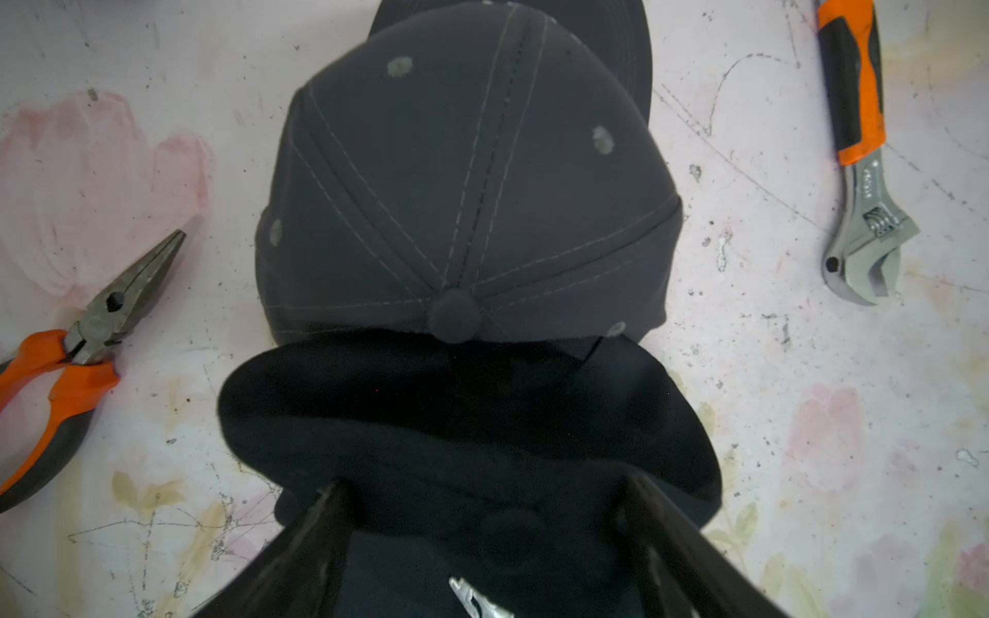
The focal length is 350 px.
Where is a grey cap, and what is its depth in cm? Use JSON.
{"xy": [472, 209], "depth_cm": 9.3}
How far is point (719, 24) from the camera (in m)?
0.211
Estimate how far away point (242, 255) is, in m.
0.192
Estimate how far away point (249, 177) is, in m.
0.192
